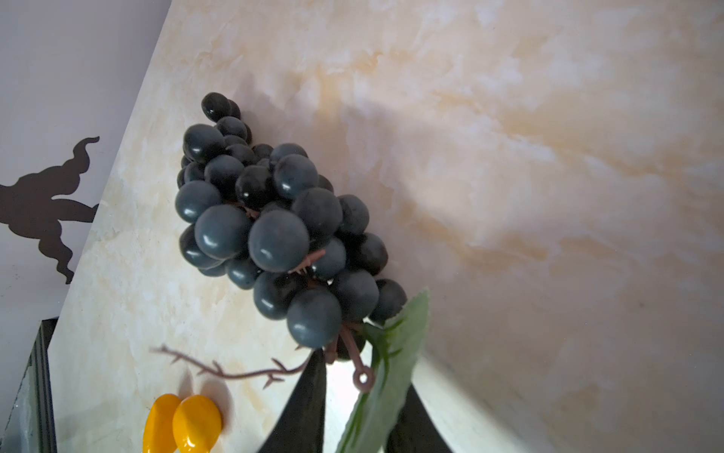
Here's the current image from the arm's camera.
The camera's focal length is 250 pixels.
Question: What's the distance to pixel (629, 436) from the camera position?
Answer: About 0.076m.

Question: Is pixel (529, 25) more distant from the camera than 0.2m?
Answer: No.

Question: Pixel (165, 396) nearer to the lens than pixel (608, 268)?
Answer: No.

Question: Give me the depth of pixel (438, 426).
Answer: About 0.102m.

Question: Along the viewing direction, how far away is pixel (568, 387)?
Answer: About 0.084m.

